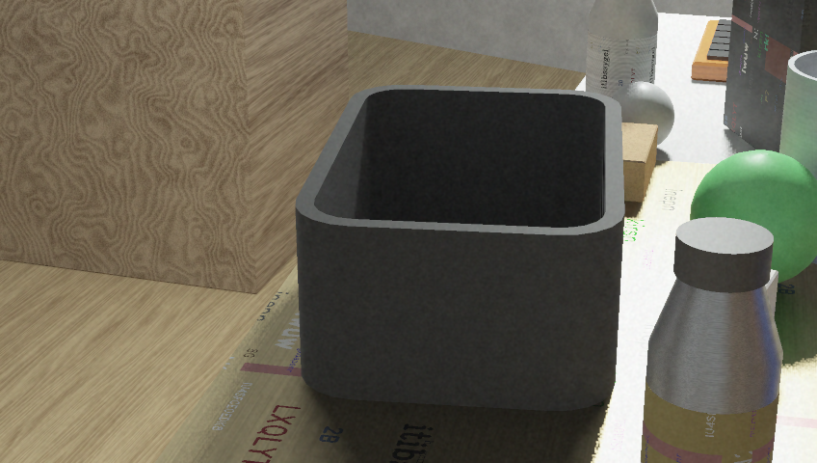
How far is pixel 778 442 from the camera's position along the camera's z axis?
0.59 meters

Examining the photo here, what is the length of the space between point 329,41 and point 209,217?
20.40 inches

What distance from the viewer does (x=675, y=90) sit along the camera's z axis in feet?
3.44

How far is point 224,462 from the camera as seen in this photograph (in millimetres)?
579

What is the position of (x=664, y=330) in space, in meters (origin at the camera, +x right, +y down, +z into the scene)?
(0.081, 0.031, 0.466)

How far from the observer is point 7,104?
299.0 cm

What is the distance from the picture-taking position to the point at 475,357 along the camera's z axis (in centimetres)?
61.1

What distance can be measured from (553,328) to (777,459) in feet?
0.33

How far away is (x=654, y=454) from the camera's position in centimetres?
47.8

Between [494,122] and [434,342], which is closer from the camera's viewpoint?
[434,342]

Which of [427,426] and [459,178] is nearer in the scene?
[427,426]

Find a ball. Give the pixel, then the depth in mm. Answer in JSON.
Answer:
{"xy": [765, 203], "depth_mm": 693}

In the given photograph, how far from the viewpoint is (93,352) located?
274.1 centimetres

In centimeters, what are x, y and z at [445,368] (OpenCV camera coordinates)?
(1.5, 5.7, 61.4)

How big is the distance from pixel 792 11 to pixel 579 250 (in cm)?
33.8

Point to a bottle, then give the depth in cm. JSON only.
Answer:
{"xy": [714, 350], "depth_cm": 45.4}

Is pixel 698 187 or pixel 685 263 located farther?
pixel 698 187

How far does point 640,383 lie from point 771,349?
7.11 inches

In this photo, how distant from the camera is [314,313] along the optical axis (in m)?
0.62
